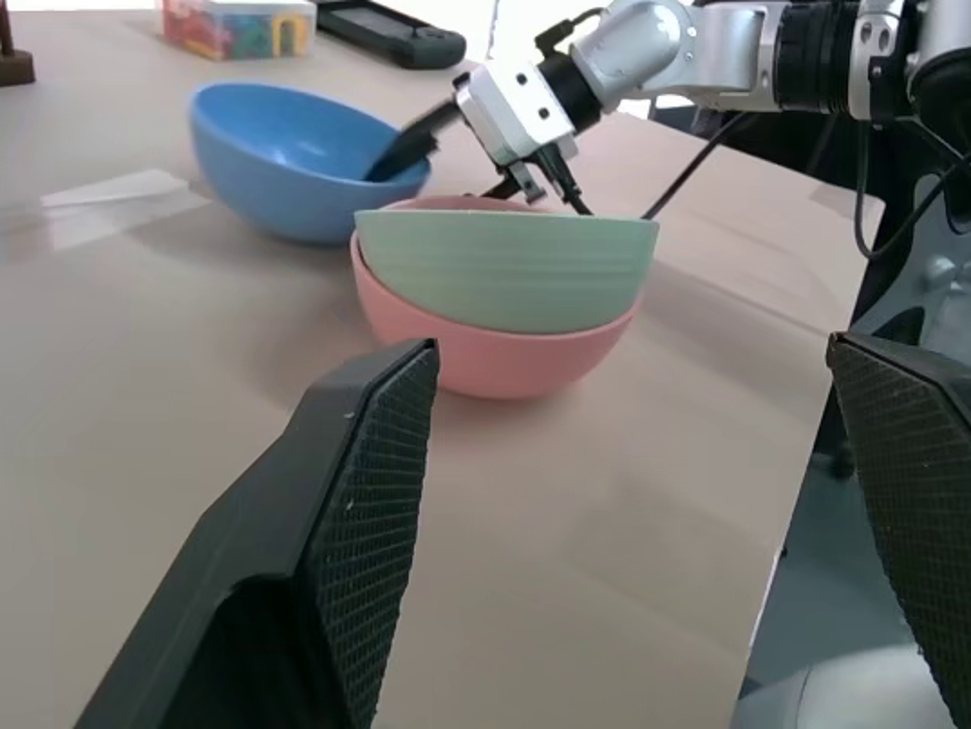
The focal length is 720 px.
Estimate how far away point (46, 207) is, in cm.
40.0
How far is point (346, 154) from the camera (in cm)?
46.1
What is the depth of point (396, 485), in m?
0.08
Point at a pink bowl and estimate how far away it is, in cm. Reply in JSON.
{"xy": [499, 366], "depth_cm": 29.4}
